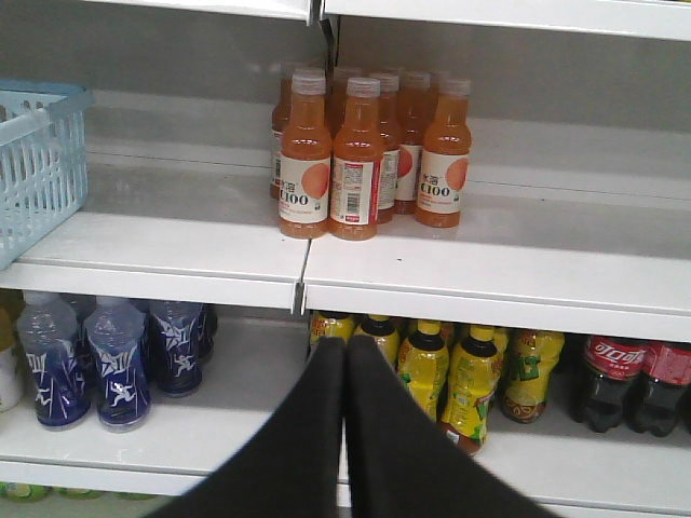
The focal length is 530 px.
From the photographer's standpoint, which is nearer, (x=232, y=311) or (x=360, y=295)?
(x=360, y=295)

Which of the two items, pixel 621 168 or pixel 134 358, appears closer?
pixel 134 358

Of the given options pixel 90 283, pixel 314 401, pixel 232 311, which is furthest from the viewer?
pixel 232 311

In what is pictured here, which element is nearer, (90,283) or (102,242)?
(90,283)

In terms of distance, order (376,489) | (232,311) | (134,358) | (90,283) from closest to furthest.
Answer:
(376,489) < (90,283) < (134,358) < (232,311)

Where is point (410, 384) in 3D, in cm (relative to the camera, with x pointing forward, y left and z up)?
(71.7, -9.1, -19.1)

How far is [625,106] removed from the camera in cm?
82.3

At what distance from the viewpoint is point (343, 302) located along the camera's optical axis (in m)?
0.589

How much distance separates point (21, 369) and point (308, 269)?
493 millimetres

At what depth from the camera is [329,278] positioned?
1.940 ft

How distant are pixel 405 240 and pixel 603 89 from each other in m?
0.405

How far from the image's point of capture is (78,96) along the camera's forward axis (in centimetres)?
64.2

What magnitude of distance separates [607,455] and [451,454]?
33.24 inches

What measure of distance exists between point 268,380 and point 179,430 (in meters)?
0.162

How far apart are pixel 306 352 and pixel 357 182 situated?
0.413 meters

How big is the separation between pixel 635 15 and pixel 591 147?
1.419 ft

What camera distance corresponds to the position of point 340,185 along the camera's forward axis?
65.9cm

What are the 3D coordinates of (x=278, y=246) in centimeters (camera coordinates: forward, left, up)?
(65.7, 8.0, -0.5)

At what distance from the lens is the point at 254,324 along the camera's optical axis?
3.310ft

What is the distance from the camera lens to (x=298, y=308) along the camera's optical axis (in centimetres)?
58.7

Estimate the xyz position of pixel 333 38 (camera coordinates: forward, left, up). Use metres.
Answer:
(0.787, 0.014, 0.300)

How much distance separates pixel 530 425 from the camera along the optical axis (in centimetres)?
81.8

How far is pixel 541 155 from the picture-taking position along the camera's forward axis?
2.823ft
